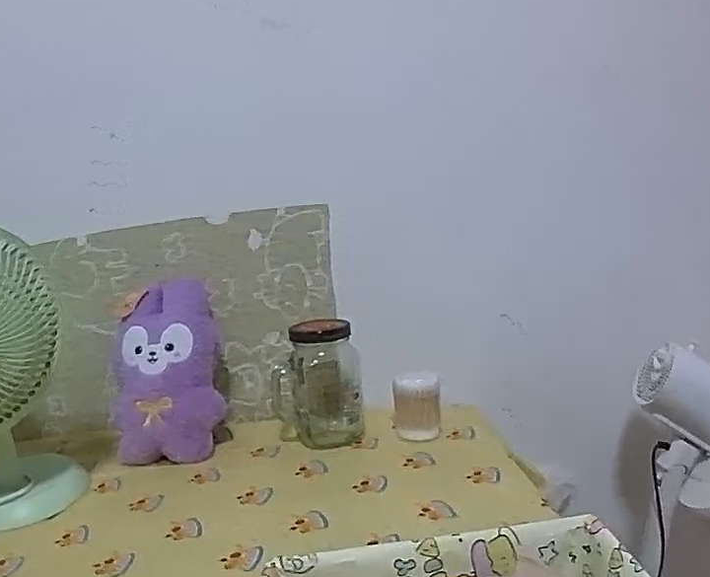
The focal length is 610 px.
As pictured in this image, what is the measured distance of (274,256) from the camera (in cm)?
78.5

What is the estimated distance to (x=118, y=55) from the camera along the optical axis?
721mm

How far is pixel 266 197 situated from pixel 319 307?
16.0 cm

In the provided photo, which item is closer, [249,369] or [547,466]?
[249,369]

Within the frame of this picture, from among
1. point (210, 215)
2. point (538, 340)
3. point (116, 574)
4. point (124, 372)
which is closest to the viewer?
point (116, 574)

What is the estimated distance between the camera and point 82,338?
0.761 m

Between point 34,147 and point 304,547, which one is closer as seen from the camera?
point 304,547

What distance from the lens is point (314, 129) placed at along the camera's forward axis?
77.1cm

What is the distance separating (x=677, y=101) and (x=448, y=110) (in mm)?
380

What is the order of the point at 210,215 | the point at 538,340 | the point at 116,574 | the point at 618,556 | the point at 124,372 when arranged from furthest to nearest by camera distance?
the point at 538,340, the point at 210,215, the point at 124,372, the point at 116,574, the point at 618,556

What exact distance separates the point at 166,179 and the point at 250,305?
201mm

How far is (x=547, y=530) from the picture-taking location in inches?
12.46

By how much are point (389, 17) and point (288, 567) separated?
2.303 feet

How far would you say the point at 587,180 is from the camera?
32.41 inches

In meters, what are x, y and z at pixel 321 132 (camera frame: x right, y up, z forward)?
(-0.039, 0.204, 0.772)

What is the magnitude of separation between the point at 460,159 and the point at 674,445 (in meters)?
0.475

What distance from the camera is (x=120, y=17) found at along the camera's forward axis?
713 mm

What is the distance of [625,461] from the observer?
0.890 m

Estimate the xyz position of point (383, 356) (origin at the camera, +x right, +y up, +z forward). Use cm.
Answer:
(3.8, -9.1, 81.9)

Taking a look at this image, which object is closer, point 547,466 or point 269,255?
point 269,255

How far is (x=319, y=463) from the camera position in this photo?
657 mm

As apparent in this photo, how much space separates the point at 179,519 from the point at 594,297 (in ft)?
2.105

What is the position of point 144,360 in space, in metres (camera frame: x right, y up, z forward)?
(-0.248, -0.079, 0.686)
